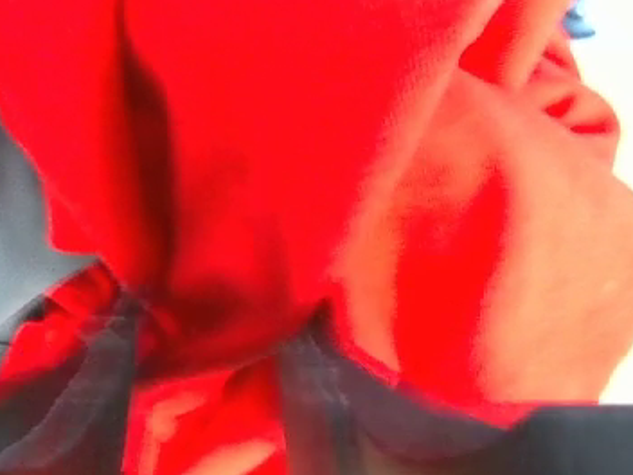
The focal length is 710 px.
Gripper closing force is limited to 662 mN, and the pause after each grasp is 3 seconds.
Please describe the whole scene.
A close-up view shows bright, crumpled fabric filling most of the frame, with deep folds and strong light on the right side. Dark gripper fingers reach in from the bottom edge against the cloth. The background is pale on the right and grey on the left.
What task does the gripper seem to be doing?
Handling or picking up cloth
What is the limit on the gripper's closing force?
The closing force is limited to 662 mN.
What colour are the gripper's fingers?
Dark grey or black
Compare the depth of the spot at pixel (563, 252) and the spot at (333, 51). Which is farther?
spot at pixel (563, 252)
